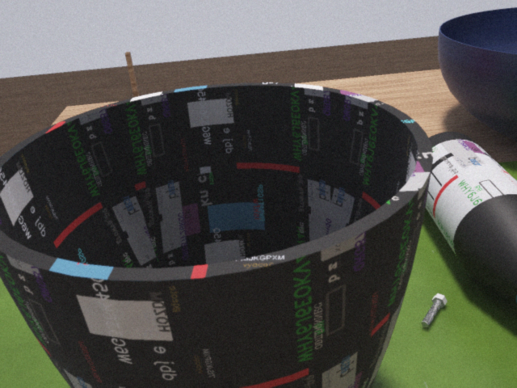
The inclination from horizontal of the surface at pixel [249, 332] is 85 degrees.
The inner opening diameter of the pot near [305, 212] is 14 centimeters.
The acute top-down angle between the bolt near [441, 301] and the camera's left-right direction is 53 degrees.
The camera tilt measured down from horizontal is 29 degrees.
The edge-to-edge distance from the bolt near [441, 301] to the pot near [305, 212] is 4 centimeters.
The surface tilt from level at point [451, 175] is 38 degrees.
